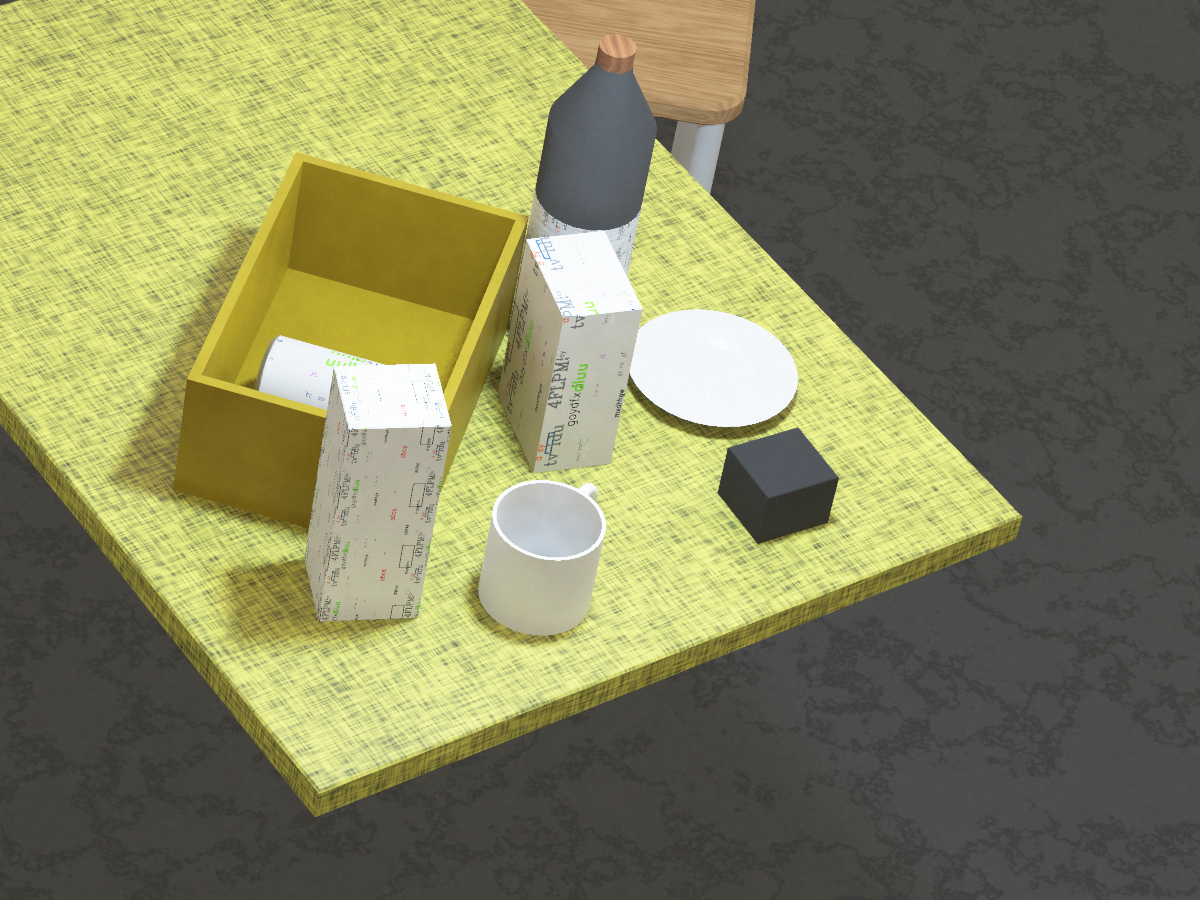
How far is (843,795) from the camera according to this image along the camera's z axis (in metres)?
4.962

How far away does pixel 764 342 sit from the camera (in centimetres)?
407.2

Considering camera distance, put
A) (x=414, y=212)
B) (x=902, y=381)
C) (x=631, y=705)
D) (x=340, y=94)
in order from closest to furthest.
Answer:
(x=414, y=212) → (x=340, y=94) → (x=631, y=705) → (x=902, y=381)

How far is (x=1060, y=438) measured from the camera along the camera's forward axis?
5417 mm

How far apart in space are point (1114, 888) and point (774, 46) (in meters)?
1.358

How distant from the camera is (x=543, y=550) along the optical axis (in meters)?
3.854

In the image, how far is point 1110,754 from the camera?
5.064 metres

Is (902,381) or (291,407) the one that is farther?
(902,381)

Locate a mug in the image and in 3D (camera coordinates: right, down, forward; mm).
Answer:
(542, 556), at (-44, 82, 3743)

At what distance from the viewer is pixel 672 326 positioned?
13.355ft

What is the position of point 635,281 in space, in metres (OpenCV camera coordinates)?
(0.030, -0.143, 4.126)

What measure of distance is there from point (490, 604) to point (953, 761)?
1319 millimetres

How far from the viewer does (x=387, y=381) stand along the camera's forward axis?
3677 millimetres

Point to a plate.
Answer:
[713, 368]

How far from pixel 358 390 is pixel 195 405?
18.3 centimetres

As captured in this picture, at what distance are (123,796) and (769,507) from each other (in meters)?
1.149

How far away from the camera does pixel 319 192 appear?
4.005 meters

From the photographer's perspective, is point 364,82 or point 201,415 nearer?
point 201,415

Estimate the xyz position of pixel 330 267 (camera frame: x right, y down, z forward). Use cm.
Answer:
(-22.5, -15.3, 405.5)
